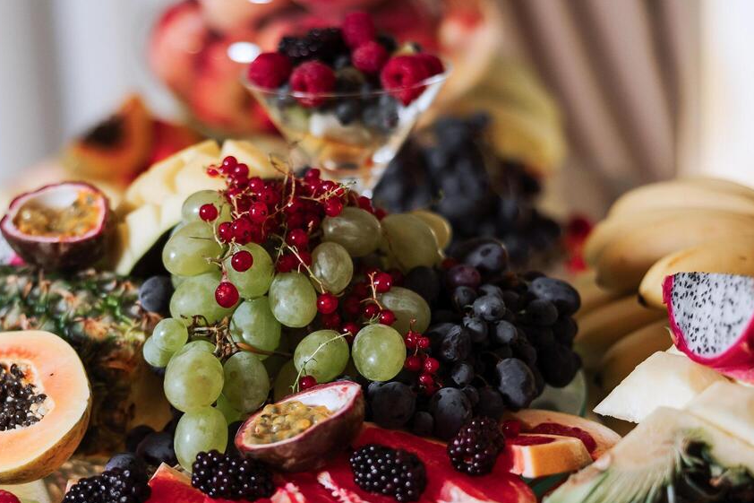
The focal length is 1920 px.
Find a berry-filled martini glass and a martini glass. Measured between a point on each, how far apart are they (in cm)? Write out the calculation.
Berry-filled martini glass: pixel (347, 96), depth ≈ 125.2 cm
Martini glass: pixel (349, 127), depth ≈ 127.4 cm
Offset across the image ≈ 1.8 cm
Depth offset = 127.4 - 125.2 = 2.2 cm
Total distance = sqrt(offset across the image^2 + depth offset^2) = sqrt(1.8^2 + 2.2^2) = 2.8 cm
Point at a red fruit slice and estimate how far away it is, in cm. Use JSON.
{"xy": [463, 489], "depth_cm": 99.3}
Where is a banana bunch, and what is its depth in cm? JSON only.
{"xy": [669, 250], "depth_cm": 119.5}
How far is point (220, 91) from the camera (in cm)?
164.0
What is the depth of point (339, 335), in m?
1.048
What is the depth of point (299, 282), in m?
1.048
